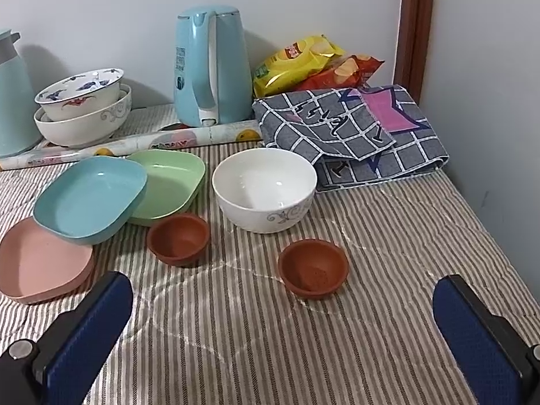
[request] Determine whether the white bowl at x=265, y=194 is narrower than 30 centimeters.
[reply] yes
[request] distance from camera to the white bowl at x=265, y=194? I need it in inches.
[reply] 18.0 inches
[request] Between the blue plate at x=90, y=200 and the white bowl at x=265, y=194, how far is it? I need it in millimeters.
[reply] 232 millimeters
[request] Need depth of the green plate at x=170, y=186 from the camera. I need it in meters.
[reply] 0.493 meters
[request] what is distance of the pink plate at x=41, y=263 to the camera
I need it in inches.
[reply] 14.1 inches
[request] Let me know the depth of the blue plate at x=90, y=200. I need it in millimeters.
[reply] 409 millimeters
